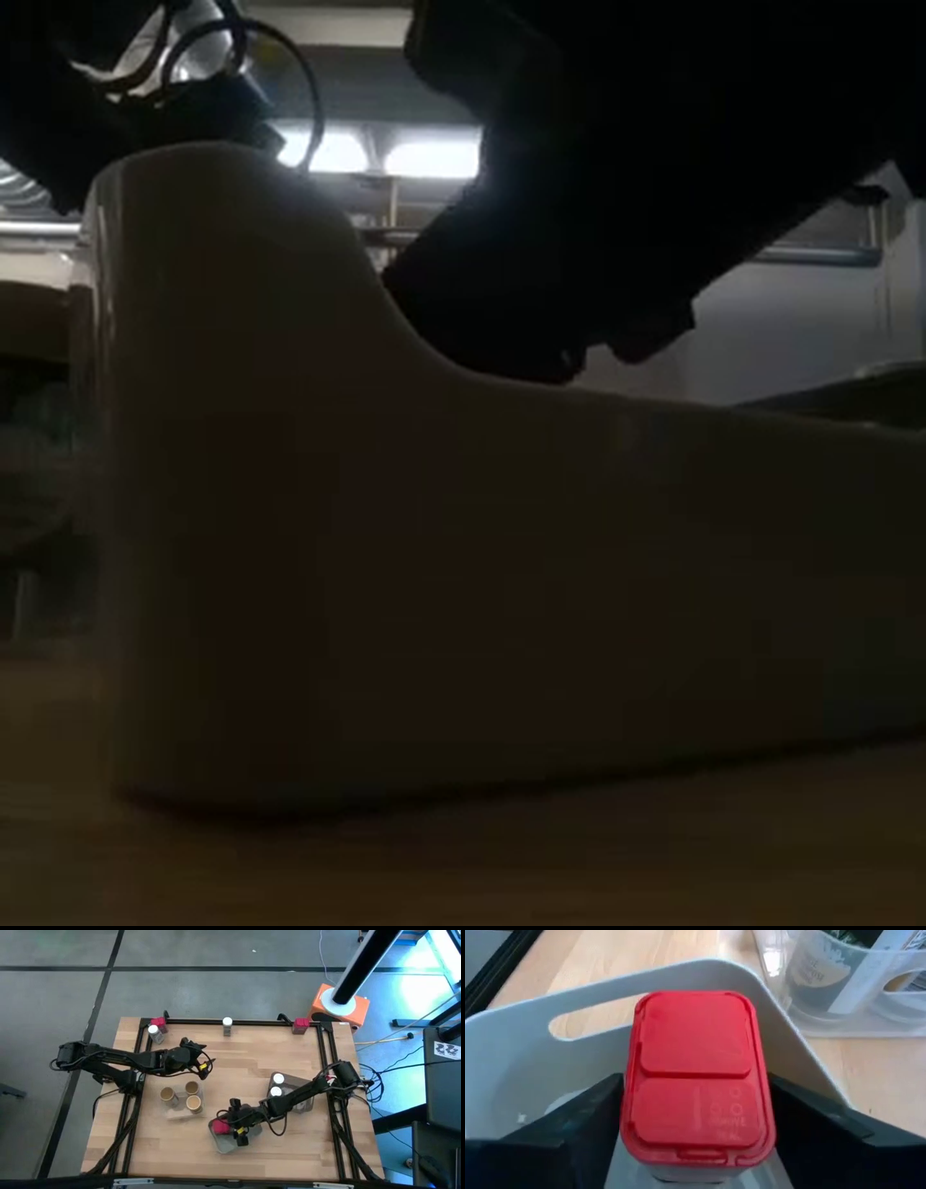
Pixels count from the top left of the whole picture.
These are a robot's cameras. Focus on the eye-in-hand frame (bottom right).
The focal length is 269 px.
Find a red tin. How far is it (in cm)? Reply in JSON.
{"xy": [695, 1086], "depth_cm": 8.2}
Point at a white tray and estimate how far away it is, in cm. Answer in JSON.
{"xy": [486, 1049], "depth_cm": 11.9}
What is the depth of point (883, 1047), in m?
0.190
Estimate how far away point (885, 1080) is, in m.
0.177
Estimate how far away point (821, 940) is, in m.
0.155
